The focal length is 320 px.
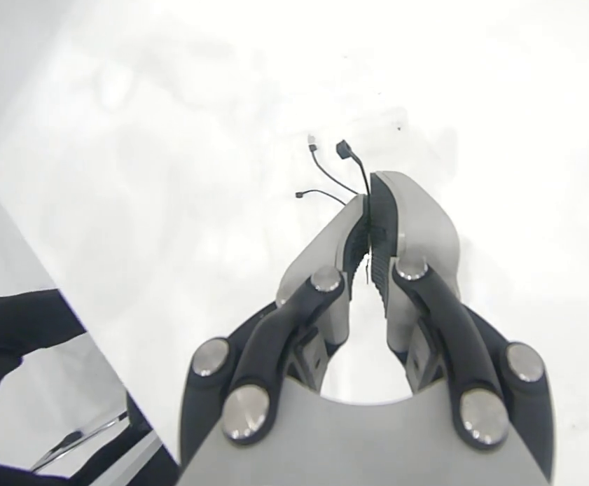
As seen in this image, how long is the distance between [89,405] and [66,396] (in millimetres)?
122

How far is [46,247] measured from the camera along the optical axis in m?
0.345

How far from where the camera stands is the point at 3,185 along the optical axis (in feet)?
1.158

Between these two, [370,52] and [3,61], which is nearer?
[370,52]

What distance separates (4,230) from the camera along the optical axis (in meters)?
1.597

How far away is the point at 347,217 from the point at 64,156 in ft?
0.989

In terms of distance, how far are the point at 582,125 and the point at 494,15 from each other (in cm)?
7.8

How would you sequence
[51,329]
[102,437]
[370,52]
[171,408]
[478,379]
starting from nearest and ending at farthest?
[478,379] < [370,52] < [171,408] < [51,329] < [102,437]

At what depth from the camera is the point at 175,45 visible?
24.1 centimetres

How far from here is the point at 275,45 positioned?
7.97 inches

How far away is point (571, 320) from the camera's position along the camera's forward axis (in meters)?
0.153

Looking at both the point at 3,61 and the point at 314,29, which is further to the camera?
the point at 3,61

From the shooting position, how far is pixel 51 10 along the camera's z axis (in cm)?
28.9

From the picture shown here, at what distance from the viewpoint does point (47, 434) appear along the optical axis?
5.420 ft

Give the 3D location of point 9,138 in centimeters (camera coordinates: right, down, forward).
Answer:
(-24.8, -10.1, 33.9)

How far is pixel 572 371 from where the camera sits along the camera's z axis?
15.9cm

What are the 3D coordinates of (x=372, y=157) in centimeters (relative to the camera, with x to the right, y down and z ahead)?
(5.0, -5.4, 18.7)

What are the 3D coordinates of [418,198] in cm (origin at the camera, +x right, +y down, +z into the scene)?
(4.3, -1.5, 10.0)

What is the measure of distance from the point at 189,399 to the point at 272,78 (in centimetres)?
19.6

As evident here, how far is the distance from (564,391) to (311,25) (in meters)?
0.271

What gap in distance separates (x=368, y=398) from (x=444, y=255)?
0.558 feet

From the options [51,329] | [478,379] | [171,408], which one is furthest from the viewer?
[51,329]

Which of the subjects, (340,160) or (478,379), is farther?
(340,160)
